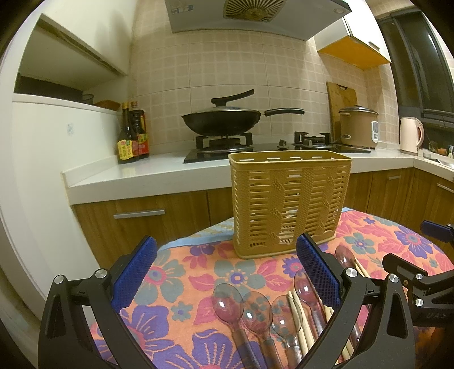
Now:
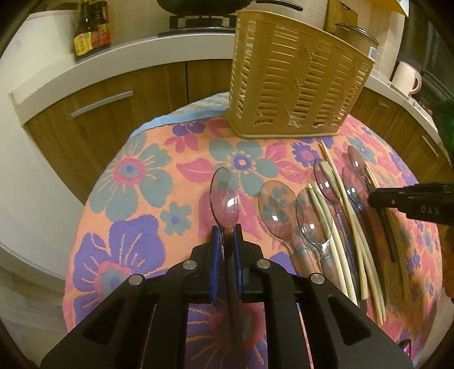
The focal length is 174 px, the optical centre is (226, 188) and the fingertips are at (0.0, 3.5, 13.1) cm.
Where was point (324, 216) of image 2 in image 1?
[297, 315]
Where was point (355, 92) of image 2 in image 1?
[339, 195]
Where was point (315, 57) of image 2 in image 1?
[288, 186]
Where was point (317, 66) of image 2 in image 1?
[292, 192]
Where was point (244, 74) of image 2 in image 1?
[236, 210]
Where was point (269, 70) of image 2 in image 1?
[252, 207]
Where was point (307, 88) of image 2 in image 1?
[288, 212]
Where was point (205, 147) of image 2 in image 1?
[211, 266]
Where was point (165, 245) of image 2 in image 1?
[170, 325]
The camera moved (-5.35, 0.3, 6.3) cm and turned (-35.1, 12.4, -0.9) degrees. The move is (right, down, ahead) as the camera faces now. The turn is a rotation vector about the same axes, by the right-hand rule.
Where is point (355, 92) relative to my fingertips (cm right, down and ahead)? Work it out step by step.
In image 1: (339, 195)
Lens distortion: too large to triangulate
Depth ≈ 16.7 cm
Right of the camera ≈ 18.3 cm
Down from the camera ≈ -13.6 cm
Offset = (right, down, depth) - fingertips = (18.3, -13.6, 16.7) - (0.0, 3.5, 13.1) = (18.3, -17.1, 3.6) cm
If I closed now, would that point be between the fingertips? no
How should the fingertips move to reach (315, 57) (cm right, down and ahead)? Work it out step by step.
In image 1: (288, 186)
Lens distortion: too large to triangulate
Depth ≈ 12.0 cm
Right of the camera ≈ 8.8 cm
Down from the camera ≈ -13.0 cm
Offset = (right, down, depth) - fingertips = (8.8, -13.0, 12.0) - (0.0, 3.5, 13.1) = (8.8, -16.5, -1.1) cm
If I closed now, would that point be between the fingertips? no
